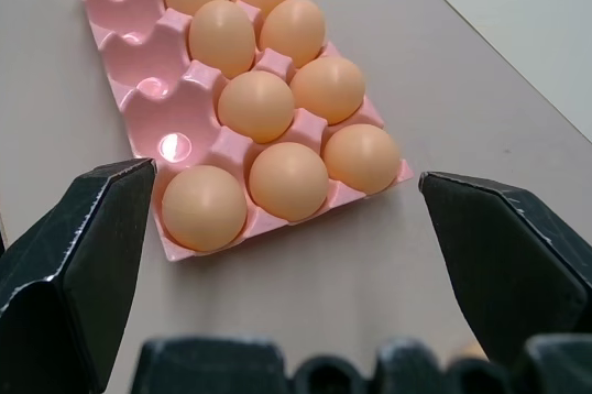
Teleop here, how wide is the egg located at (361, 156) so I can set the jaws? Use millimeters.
38mm
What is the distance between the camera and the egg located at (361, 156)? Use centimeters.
21.6cm
